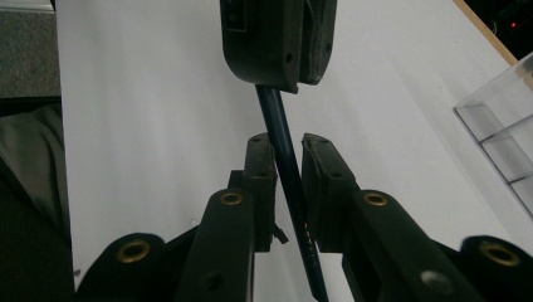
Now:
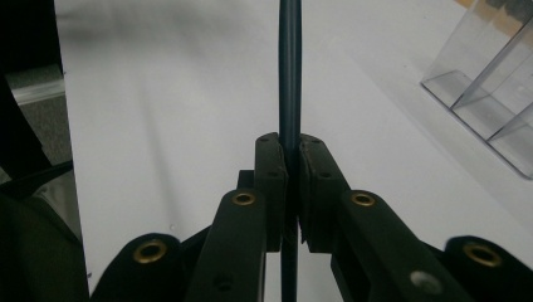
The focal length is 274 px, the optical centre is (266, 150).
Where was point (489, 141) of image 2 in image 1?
[511, 184]
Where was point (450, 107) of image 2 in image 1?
[480, 141]
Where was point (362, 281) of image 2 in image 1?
on the gripper
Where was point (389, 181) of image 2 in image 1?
[425, 207]
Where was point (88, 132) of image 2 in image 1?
[87, 73]
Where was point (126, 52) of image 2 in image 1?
out of view
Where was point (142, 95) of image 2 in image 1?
[162, 42]
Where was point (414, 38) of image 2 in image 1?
[447, 60]
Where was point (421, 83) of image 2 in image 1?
[454, 109]
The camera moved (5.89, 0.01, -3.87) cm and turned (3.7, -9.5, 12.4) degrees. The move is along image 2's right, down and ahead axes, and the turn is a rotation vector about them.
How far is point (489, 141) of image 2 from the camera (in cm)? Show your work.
Match in image 1: (511, 184)
Lens distortion: small
Corrected for the turn = (511, 184) rotated by (-3.7, 9.5, -12.4) degrees = (613, 141)
Parallax in x = 613 - 489 = 124 px
Pixels from centre = 613 - 266 = 347 px
Depth = (focal length * move right - pixels from centre * move ahead) / parallax = (274 * 5.89 - 347 * (-3.87)) / 124 = (1613.86 - (-1342.89)) / 124 = 2956.75 / 124 = 23.8 cm
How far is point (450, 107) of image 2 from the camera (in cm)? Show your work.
Match in image 1: (480, 141)
Lens distortion: small
Corrected for the turn = (480, 141) rotated by (-3.7, 9.5, -12.4) degrees = (556, 100)
Parallax in x = 556 - 450 = 106 px
Pixels from centre = 556 - 266 = 290 px
Depth = (focal length * move right - pixels from centre * move ahead) / parallax = (274 * 5.89 - 290 * (-3.87)) / 106 = (1613.86 - (-1122.3)) / 106 = 2736.16 / 106 = 25.8 cm
